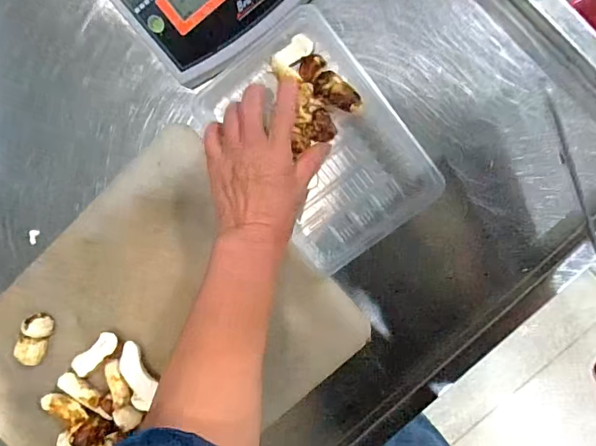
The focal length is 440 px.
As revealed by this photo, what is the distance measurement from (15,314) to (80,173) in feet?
0.547

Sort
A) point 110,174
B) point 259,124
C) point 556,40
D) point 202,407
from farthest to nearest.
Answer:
point 110,174 > point 556,40 > point 259,124 > point 202,407

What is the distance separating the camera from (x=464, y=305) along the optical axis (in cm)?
43.6

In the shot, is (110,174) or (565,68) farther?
(110,174)

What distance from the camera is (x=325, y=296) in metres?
0.431

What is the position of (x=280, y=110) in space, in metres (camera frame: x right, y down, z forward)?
(-0.015, -0.091, 0.359)

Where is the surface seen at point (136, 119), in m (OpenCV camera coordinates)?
(-0.162, -0.104, 0.445)

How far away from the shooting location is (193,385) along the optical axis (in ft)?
0.893

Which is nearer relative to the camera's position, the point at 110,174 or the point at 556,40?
the point at 556,40

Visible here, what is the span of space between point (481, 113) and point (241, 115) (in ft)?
0.741

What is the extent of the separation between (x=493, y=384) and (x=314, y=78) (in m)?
0.790

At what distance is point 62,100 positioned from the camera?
459mm

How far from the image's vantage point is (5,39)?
458mm

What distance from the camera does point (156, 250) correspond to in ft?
1.450

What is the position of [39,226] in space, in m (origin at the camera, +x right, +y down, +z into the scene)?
(-0.273, 0.004, 0.464)

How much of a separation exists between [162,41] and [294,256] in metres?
0.228

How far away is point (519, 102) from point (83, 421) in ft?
1.714

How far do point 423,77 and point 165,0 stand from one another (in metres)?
0.240

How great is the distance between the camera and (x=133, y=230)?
1.469ft

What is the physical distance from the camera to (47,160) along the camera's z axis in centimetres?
46.4

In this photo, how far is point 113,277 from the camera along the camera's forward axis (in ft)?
1.488

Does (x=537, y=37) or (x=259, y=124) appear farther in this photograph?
(x=537, y=37)

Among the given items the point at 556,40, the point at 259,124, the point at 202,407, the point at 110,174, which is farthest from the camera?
the point at 110,174
